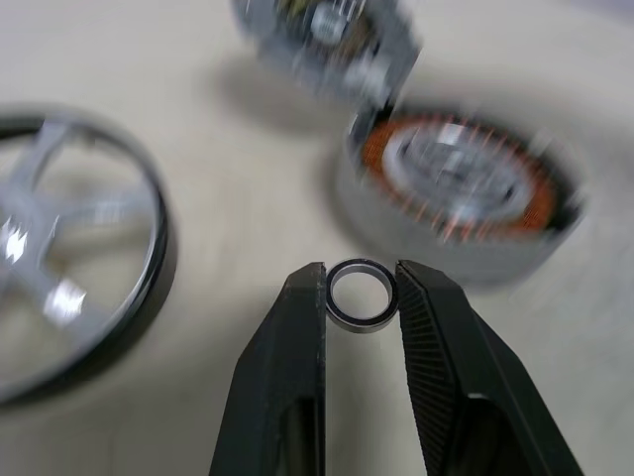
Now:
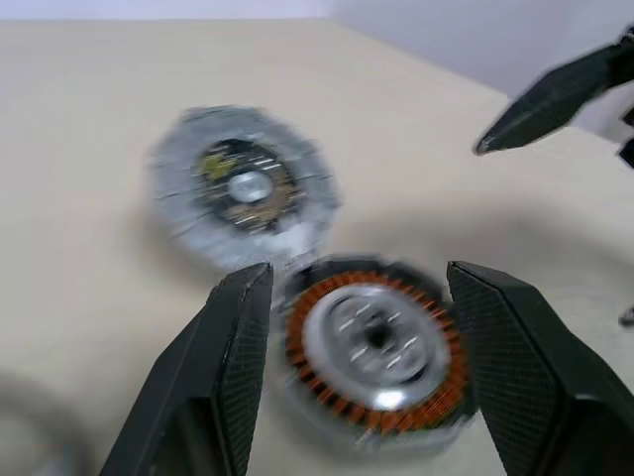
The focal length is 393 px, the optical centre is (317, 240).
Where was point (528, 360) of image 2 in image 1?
on the gripper
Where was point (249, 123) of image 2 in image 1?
out of view
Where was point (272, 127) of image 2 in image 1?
out of view
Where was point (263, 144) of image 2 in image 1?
out of view
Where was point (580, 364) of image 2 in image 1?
on the gripper
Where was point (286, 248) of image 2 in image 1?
[366, 84]
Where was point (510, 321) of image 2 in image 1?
on the gripper
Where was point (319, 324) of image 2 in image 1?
[398, 152]
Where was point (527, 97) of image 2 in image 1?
out of view
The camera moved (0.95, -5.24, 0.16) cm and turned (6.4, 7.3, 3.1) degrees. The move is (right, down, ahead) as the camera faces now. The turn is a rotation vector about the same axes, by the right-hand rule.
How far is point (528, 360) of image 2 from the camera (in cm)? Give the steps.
Match in image 1: it moves with the camera, so can't triangulate
Estimated depth: about 6.6 cm
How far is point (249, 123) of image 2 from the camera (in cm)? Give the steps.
Match in image 1: out of view, so can't triangulate
Estimated depth: about 20.1 cm
